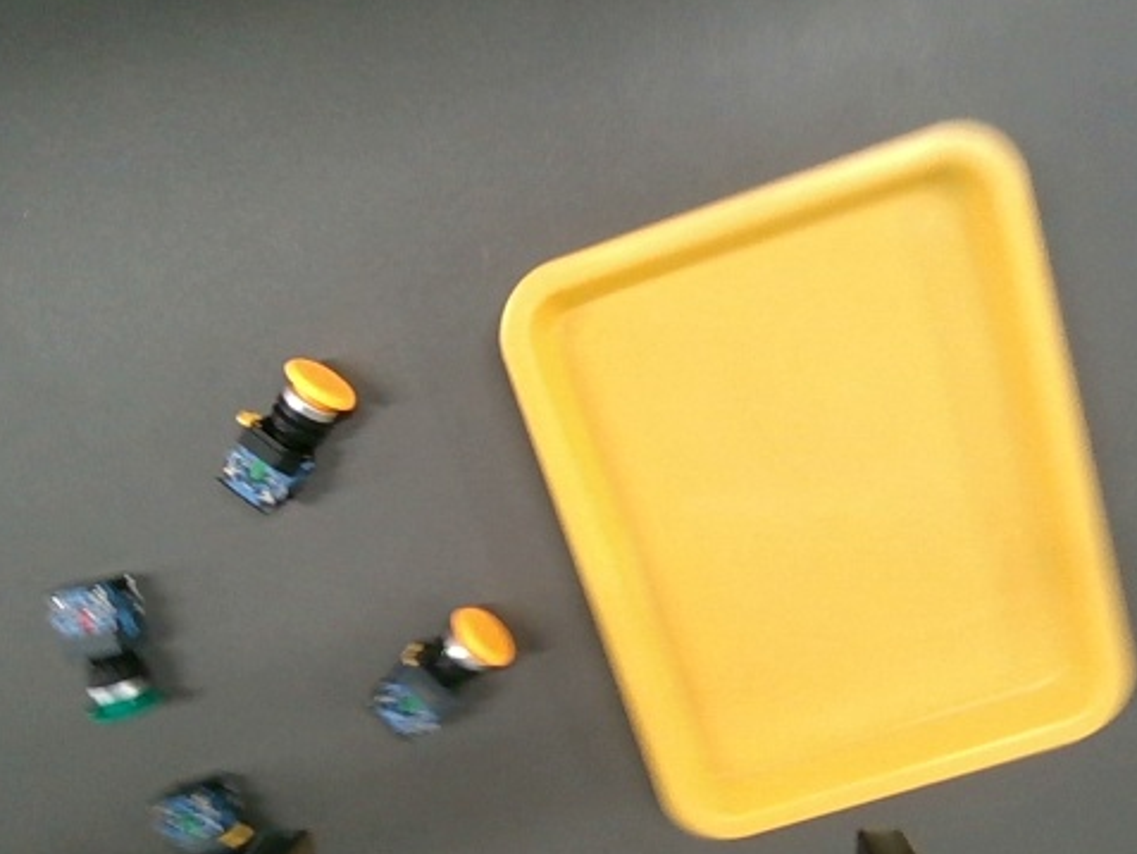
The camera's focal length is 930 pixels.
(1) In terms of the image's left and right, which way does the yellow button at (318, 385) go to reach the yellow tray at (799, 397)?
Solution: right
(2) Do you think the yellow tray at (799, 397) is too wide for the gripper fingers if they open to 130 millimeters? Write 1 for yes and 0 for no.
Solution: 1
